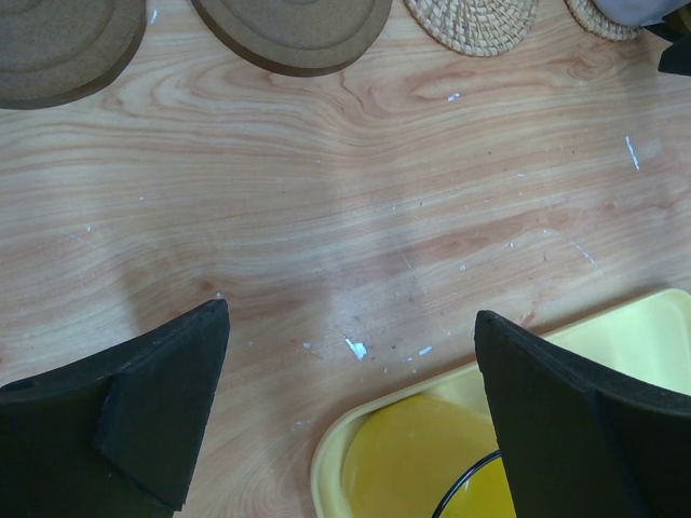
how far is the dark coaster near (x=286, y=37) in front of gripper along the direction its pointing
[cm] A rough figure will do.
In the pointing direction, the distance still to close between the jaws and the dark coaster near (x=286, y=37) is 14cm.
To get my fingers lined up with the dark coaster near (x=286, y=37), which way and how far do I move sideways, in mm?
In the left-right direction, the dark coaster near (x=286, y=37) is displaced from the claw by 35mm to the left.
